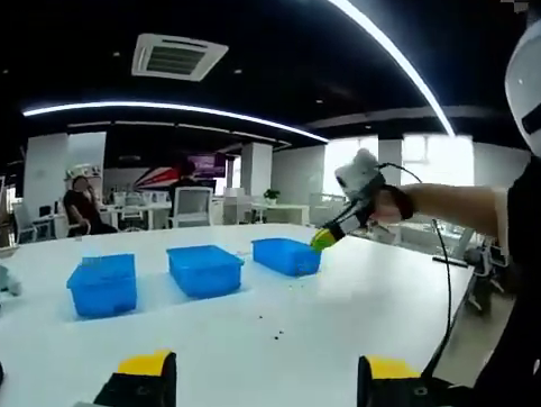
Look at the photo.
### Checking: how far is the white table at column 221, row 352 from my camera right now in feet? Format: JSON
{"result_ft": 0.7}

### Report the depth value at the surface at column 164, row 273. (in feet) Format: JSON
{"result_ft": 1.5}

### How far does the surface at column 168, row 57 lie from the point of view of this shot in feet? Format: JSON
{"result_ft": 6.6}

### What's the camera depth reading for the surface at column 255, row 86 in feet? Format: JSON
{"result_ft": 10.6}

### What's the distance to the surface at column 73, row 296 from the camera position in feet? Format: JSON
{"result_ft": 0.8}

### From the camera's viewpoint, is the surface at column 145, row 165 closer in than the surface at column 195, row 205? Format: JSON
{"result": false}

